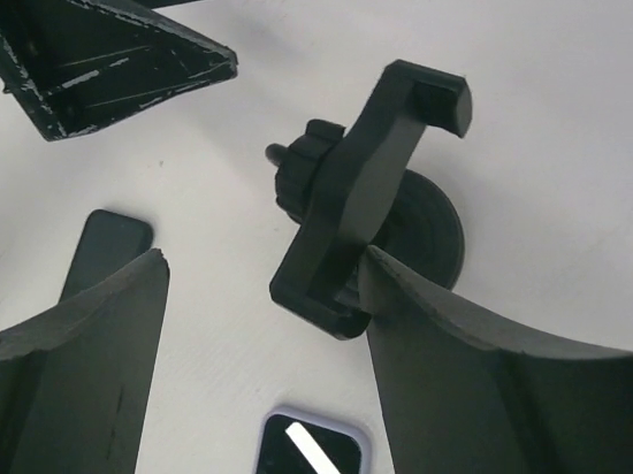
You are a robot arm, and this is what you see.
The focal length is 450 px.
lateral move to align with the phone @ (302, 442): 2.6 centimeters to the right
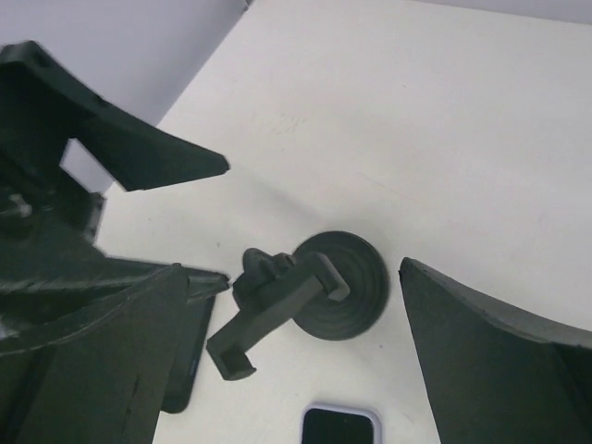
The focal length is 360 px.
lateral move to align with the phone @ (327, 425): 3.0 centimeters to the right
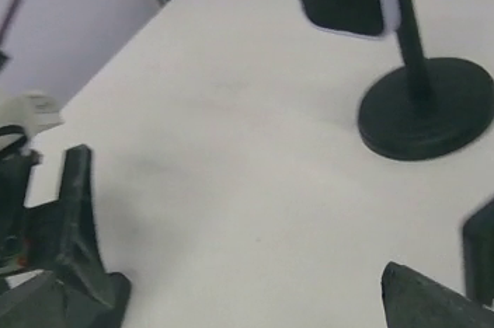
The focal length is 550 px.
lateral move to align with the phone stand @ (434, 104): 16.6 centimeters to the right
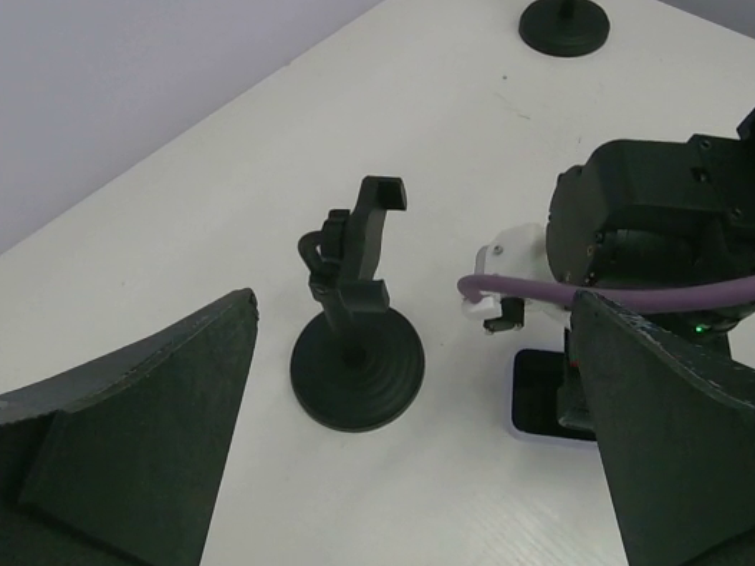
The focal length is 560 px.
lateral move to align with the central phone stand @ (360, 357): 4.6 centimeters to the left
